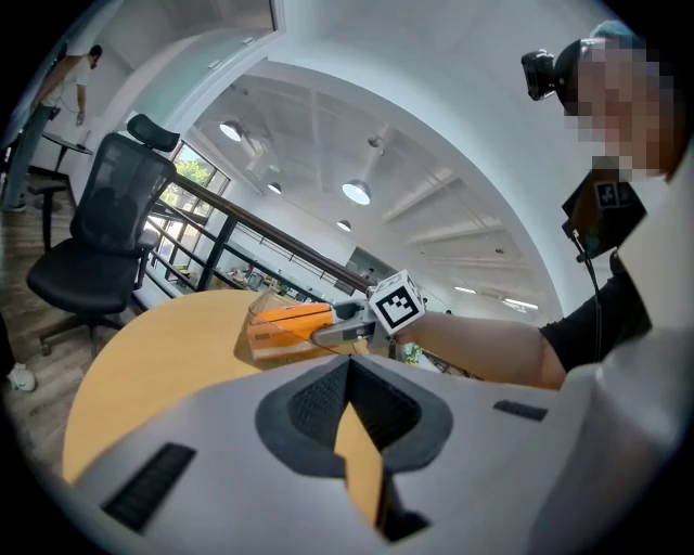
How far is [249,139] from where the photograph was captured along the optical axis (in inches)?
91.58

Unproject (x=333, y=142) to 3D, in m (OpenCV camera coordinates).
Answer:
(-0.248, -2.656, 2.723)

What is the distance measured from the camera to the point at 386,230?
17.181 ft

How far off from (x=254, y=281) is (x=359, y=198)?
219.85 inches

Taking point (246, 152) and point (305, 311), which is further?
point (246, 152)

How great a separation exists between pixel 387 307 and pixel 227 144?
453.3cm

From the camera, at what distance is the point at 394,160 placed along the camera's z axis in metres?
2.590

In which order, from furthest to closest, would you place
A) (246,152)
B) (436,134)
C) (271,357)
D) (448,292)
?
1. (448,292)
2. (246,152)
3. (436,134)
4. (271,357)

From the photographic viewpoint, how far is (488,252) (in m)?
3.124

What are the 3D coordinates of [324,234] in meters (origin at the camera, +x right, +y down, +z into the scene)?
(-0.698, -1.360, 5.275)

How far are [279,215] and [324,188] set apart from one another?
172.7 centimetres

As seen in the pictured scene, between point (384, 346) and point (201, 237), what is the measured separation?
5644 millimetres

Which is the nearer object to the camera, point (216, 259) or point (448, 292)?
point (216, 259)

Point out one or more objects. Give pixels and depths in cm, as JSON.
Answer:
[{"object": "packet", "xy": [287, 320], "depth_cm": 25.5}]

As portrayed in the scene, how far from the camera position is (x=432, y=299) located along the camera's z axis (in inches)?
225.32

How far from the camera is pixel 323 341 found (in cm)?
24.8

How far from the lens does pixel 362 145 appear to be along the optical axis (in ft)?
8.332

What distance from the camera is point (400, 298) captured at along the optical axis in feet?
0.786
